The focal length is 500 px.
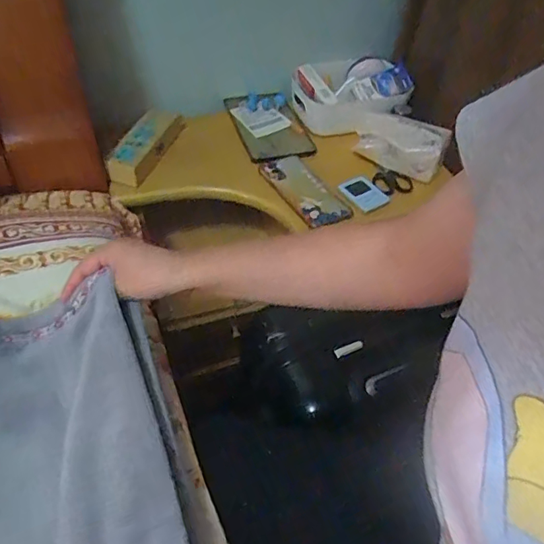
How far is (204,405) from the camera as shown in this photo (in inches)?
26.63

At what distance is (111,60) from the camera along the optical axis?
89.8 cm

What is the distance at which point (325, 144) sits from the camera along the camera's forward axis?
2.932 feet

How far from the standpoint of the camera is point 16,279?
579mm

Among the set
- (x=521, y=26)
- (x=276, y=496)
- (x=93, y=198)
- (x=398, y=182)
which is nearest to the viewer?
(x=276, y=496)

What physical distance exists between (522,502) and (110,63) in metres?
0.927

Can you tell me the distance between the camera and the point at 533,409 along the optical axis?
241mm

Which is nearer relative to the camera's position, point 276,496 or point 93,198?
point 276,496

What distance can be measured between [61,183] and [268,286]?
80.5 cm

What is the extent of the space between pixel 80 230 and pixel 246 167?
1.014ft

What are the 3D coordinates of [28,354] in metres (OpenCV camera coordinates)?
(-0.234, 0.080, 0.478)

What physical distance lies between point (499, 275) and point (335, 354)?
419 millimetres

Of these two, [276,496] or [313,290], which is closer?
[313,290]

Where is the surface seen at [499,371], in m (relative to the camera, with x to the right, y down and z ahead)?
(0.120, 0.052, 0.261)

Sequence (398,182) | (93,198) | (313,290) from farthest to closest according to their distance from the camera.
(398,182) > (93,198) > (313,290)

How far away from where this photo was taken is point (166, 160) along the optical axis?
0.821 m

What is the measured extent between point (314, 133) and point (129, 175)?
336mm

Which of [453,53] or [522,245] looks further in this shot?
[453,53]

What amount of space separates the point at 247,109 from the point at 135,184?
0.974 ft

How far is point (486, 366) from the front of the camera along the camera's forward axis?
267mm

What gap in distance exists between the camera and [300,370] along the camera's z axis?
682 millimetres

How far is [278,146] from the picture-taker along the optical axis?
34.23 inches

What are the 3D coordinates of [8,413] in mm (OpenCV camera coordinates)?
(-237, 127, 446)
